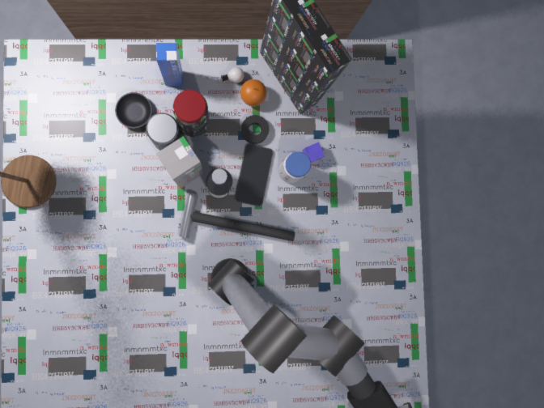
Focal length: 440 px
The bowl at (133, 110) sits 42.9 inches from the camera.
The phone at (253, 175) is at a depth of 43.8 inches.
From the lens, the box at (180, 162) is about 35.8 inches away.
